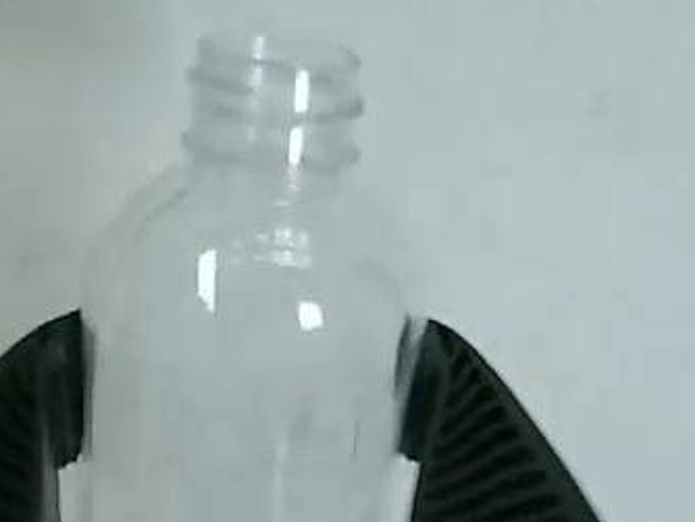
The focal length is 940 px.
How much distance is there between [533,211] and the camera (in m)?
0.209

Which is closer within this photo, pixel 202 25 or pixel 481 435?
pixel 481 435

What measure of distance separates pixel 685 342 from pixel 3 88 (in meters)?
0.163

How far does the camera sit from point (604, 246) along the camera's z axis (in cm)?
21.6

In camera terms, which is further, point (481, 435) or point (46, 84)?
point (46, 84)

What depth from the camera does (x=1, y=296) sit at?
0.629 feet

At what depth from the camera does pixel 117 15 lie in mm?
178

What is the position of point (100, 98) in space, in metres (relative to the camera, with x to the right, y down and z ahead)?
(-0.049, -0.032, 0.183)

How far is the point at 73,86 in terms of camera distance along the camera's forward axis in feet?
0.594

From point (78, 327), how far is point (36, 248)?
0.061m

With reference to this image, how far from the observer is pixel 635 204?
0.702ft

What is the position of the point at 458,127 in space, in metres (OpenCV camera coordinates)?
(0.023, -0.028, 0.200)

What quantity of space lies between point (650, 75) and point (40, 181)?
0.424 ft

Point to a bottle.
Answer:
(244,275)

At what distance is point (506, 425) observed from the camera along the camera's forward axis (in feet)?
0.378

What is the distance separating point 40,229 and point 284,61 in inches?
2.39

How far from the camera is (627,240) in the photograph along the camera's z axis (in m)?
0.216
